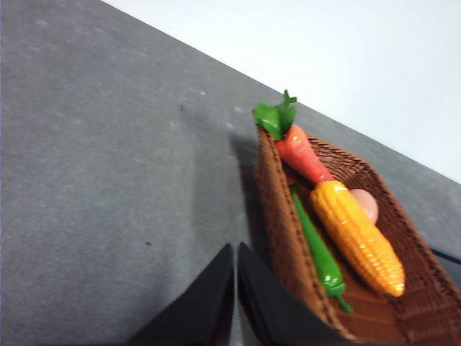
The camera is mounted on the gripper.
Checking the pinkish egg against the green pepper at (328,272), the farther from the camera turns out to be the pinkish egg.
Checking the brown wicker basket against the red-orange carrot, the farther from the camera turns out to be the red-orange carrot.
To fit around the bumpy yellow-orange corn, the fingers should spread 0.043 m.
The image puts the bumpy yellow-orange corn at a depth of 0.331 m.
